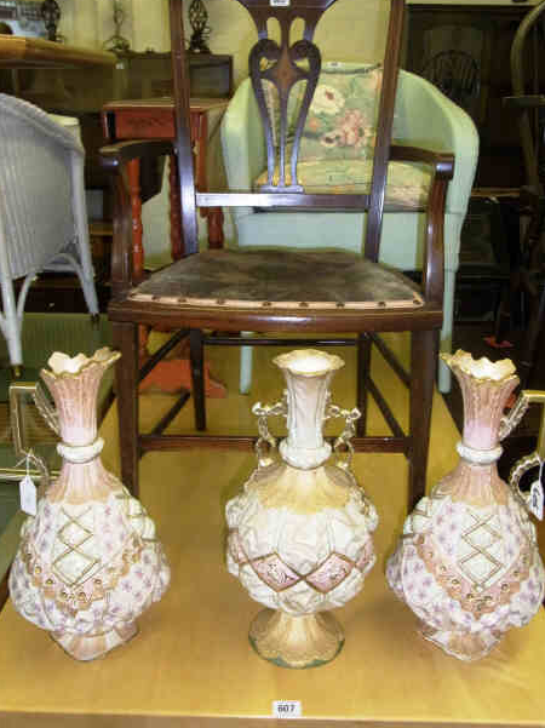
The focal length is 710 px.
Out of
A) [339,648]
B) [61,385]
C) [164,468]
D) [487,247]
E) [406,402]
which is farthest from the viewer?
[487,247]

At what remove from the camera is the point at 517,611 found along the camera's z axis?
0.81 meters

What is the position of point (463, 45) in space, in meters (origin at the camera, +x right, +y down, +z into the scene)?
(1.01, -1.69, 3.71)

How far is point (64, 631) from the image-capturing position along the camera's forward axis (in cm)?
83

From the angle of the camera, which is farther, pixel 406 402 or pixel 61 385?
pixel 406 402

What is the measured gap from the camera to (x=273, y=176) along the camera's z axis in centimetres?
128

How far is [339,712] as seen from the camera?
2.66 feet

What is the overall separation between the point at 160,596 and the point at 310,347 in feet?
2.98

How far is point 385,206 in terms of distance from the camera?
1703mm

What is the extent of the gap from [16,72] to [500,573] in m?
3.82

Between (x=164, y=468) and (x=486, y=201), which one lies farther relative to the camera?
(x=486, y=201)

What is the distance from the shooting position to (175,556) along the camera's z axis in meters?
1.11

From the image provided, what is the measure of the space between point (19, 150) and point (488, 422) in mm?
1249

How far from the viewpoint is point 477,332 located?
2.47 metres

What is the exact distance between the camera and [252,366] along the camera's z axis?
1.85 metres

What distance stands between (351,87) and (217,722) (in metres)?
1.62

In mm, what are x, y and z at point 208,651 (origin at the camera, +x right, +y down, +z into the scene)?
(-81, 368, 910)

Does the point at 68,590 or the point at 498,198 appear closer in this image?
the point at 68,590

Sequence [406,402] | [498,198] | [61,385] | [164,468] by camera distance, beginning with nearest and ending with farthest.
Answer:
[61,385] < [164,468] < [406,402] < [498,198]

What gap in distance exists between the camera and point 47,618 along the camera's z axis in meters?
0.81

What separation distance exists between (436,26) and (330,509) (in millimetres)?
3598

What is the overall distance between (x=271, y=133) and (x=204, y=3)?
294 centimetres

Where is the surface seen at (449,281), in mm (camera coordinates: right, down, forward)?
(416, -193, 1647)
